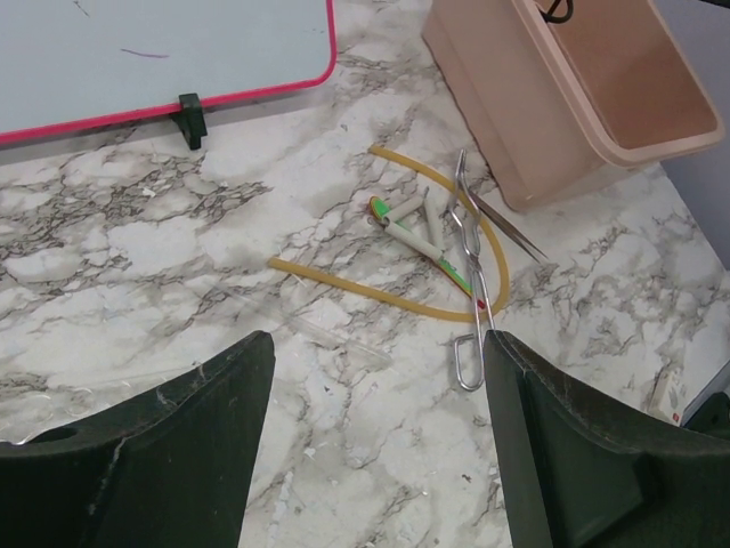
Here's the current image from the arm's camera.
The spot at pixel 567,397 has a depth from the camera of 9.0 centimetres.
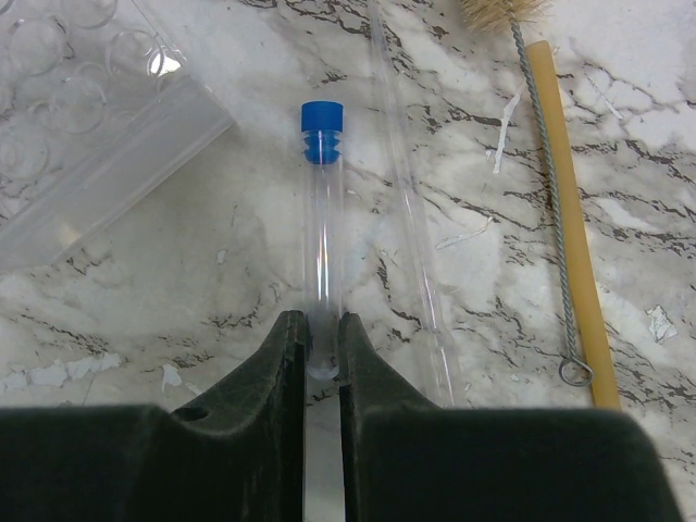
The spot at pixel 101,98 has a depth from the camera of 15.0 centimetres.
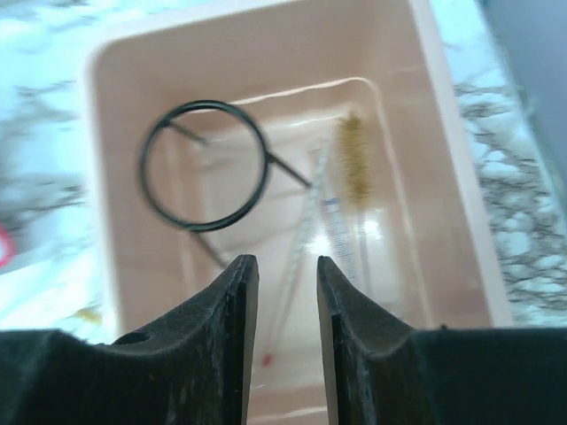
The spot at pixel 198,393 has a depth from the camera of 6.6 centimetres.
